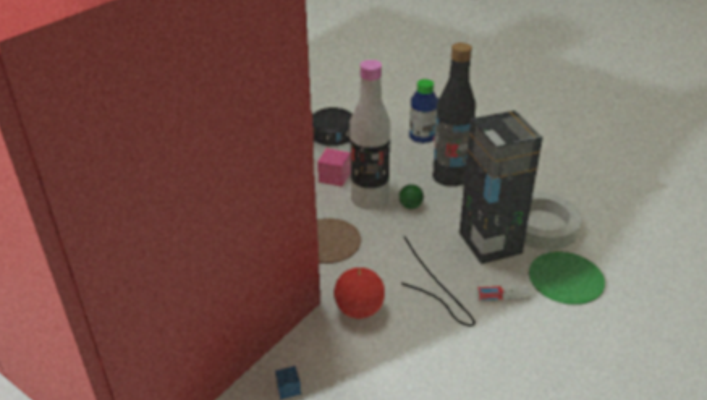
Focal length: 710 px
Input: What's the spatial distance between the bottle seen at [369, 141] and the cube seen at [288, 382]? A rough figure will do.
Output: That's roughly 372 millimeters.
Input: What's the spatial distance between the surface at [397, 151] and the surface at [576, 293]? A rough figure will do.
Output: That's roughly 417 millimeters.
Input: What's the spatial distance between the surface at [241, 297] and the surface at [473, 172]? A rough figure will do.
Output: That's roughly 360 millimeters.
